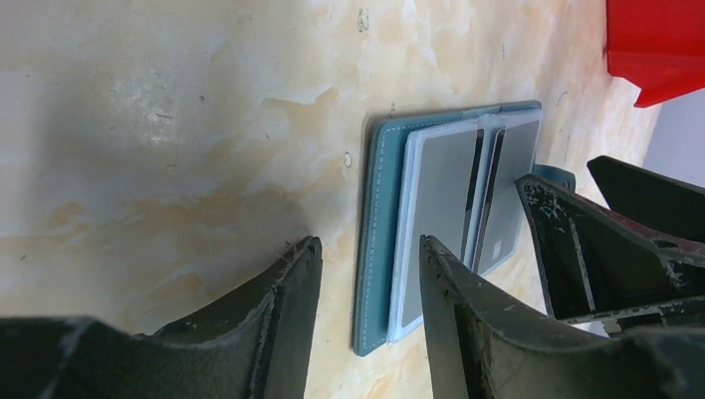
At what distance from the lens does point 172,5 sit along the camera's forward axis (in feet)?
0.321

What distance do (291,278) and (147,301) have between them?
0.042 m

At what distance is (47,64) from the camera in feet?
0.278

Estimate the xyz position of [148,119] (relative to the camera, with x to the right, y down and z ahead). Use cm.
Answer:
(-4.8, -1.9, 10.2)

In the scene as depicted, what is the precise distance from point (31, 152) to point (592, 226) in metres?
0.218

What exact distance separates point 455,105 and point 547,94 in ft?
0.361

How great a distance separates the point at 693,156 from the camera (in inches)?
24.40

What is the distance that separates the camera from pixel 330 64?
0.136m

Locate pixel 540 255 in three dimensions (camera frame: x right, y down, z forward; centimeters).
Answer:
(10.0, 3.0, 22.7)

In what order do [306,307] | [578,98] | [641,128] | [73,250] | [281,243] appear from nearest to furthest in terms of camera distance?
[73,250] → [306,307] → [281,243] → [578,98] → [641,128]

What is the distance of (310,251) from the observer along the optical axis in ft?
0.424

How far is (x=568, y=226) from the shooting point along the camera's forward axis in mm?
216

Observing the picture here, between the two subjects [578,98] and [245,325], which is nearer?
[245,325]

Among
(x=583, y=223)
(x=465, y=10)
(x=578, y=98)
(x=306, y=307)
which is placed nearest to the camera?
(x=306, y=307)

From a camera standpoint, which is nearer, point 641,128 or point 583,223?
point 583,223

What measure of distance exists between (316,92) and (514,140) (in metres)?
0.133

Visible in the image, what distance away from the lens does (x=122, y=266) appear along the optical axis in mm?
107

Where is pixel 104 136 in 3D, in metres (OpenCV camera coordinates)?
(-0.055, -0.014, 0.096)

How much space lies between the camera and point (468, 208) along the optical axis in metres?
0.209

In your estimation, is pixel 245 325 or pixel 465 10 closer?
pixel 245 325

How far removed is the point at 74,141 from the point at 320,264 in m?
0.083

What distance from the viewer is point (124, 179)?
10.2 centimetres

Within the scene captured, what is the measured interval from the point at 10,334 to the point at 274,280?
68 mm
